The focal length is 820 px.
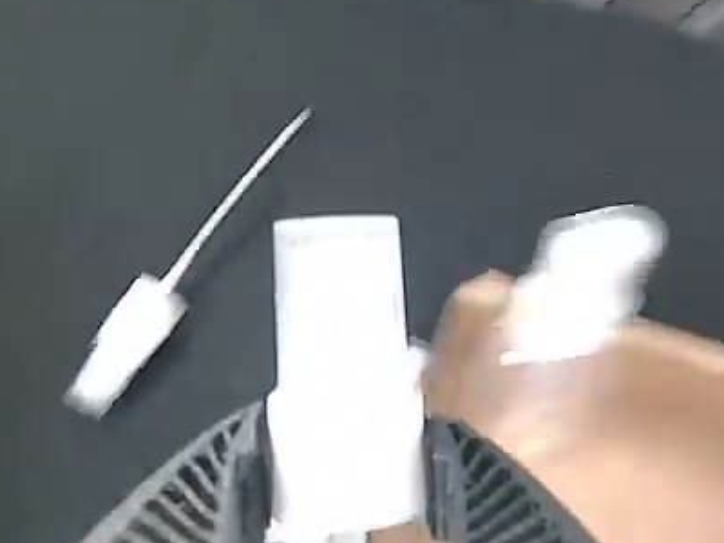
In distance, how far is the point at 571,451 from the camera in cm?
31.7

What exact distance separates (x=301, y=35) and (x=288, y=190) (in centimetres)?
8.4

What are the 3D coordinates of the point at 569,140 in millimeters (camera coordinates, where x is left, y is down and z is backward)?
(-94, -59, -373)

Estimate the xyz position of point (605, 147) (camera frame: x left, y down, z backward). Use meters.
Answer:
(-0.110, -0.056, -0.371)

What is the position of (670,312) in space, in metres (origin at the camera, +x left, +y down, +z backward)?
(-0.129, 0.017, -0.339)

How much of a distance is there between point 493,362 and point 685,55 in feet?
0.62

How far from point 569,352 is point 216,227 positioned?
0.513 ft

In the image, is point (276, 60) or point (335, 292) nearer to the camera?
point (335, 292)

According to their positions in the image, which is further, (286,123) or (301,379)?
(286,123)

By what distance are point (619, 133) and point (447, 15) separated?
10.1 centimetres

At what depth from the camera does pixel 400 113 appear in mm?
378

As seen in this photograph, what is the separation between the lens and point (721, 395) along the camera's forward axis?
303 millimetres

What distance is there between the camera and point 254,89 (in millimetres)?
382

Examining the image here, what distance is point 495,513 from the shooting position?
10.6cm

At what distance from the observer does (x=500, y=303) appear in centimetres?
30.1

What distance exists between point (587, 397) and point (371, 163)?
0.14m

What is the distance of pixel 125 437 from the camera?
317 mm

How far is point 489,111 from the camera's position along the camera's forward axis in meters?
0.38

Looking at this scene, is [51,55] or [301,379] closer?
[301,379]

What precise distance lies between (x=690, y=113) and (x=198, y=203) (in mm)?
228

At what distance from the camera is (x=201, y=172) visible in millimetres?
365
